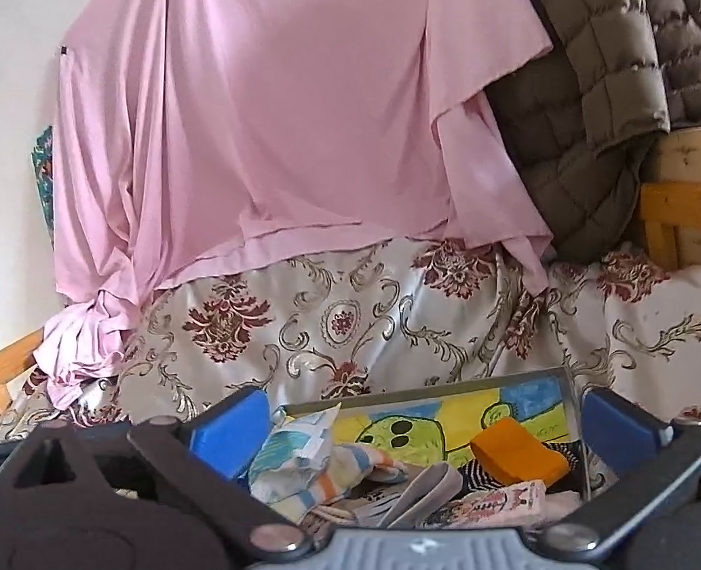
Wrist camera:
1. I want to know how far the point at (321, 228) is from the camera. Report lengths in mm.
That's 924 mm.
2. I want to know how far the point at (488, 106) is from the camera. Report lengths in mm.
That's 782 mm.
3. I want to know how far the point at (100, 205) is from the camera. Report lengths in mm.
That's 1161 mm.
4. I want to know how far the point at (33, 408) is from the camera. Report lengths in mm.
That's 685 mm.
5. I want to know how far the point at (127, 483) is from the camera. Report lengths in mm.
That's 84 mm.
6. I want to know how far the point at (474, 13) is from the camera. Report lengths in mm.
That's 756 mm.
